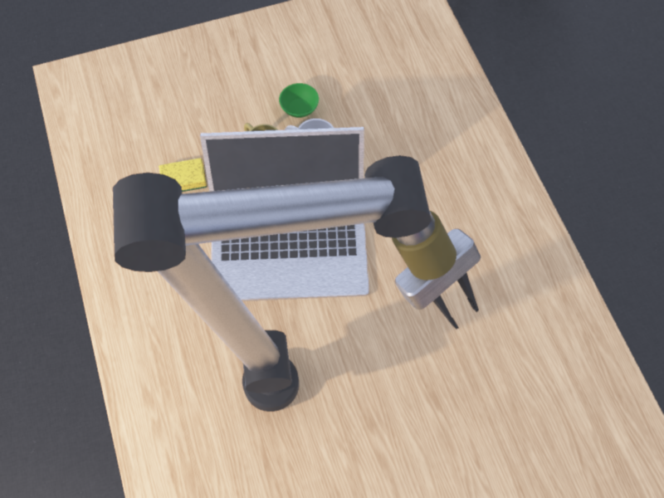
the point at (289, 371) camera distance - 1.35 metres
the point at (618, 200) camera depth - 2.46 metres
the point at (290, 341) or the bowl near (299, 100) nearer camera - the point at (290, 341)
